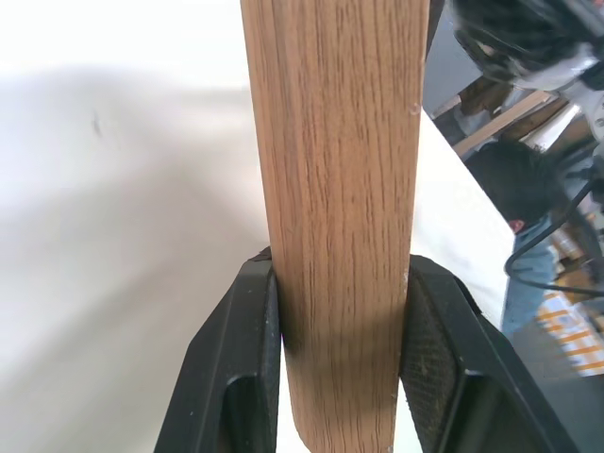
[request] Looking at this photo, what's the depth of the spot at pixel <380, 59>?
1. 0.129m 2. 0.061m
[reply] 2
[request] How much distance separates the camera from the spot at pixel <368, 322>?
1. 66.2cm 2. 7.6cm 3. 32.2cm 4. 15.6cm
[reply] 2
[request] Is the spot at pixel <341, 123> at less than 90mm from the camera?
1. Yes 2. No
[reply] 1
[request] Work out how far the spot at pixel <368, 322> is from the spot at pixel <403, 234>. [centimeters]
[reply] 2.0cm
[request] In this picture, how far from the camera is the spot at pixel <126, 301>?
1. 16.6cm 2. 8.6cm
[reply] 1
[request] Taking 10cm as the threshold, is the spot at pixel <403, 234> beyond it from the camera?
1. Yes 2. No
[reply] 2
